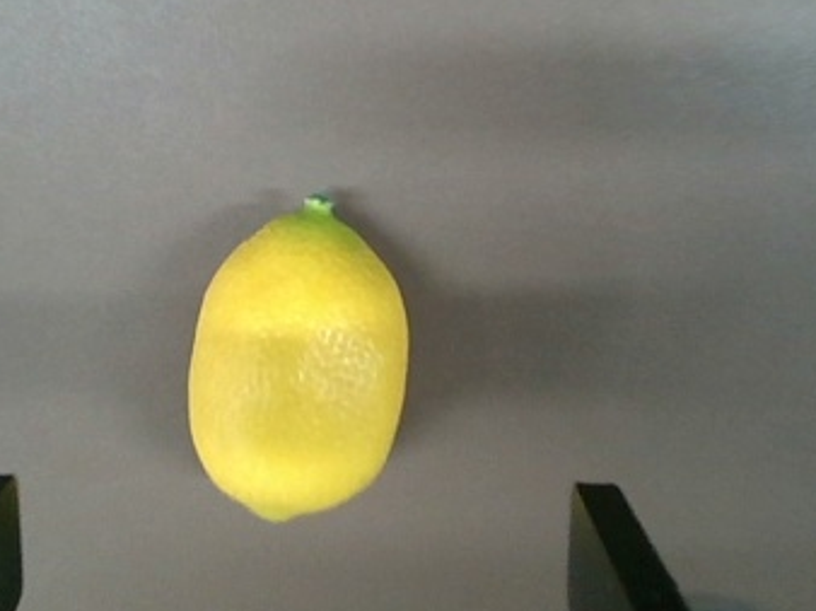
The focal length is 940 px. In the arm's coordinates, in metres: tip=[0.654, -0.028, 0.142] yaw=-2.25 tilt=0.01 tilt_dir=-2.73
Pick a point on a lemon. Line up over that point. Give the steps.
Lemon: pixel (295, 382)
Spot straight below the gripper: (312, 381)
Offset right in the image ≈ -0.004 m
Offset up in the image ≈ 0.000 m
Image right, in the arm's axes = (cos(yaw), sin(yaw)) = (cos(-2.25), sin(-2.25)) = (-0.628, -0.778)
Image up, in the arm's axes = (-sin(yaw), cos(yaw)) = (0.778, -0.628)
Move = offset right × image right + offset up × image up = -0.004 × (-0.628, -0.778) + 0.000 × (0.778, -0.628) = (0.003, 0.003) m
Target = tip + move = (0.654, -0.028) + (0.003, 0.003) = (0.657, -0.025) m
Distance to move = √(0.003² + 0.003²) = 0.004 m
Lined up before the move (within 0.02 m)? 0.004 < 0.02, so yes
